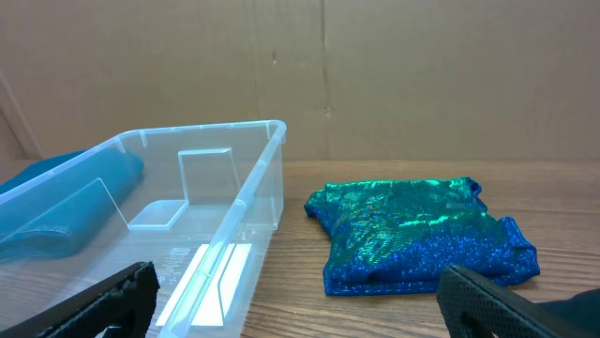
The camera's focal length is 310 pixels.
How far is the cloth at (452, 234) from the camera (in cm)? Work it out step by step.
Physical span ≈ 19.9 cm
Endpoints: (331, 240), (519, 231)
Span in the image = sqrt((519 - 331)^2 + (240 - 231)^2) = 188 px
Depth = focal length * physical span / span in the image = 310 * 19.9 / 188 = 32.8 cm
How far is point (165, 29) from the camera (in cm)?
61.9
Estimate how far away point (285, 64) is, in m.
0.595
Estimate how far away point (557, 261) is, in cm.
33.2
